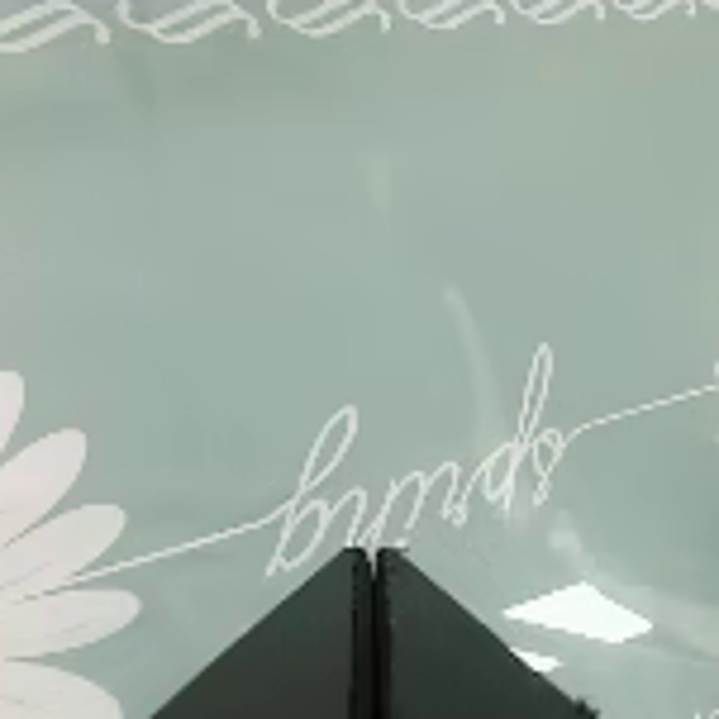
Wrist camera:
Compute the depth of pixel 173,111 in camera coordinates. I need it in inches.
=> 9.8 inches
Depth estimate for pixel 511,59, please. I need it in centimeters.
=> 29.7 centimeters
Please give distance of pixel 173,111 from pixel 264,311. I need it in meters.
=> 0.049 meters
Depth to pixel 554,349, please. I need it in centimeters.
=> 31.6 centimeters
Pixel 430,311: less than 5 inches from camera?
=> No
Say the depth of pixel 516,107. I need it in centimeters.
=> 30.0 centimeters
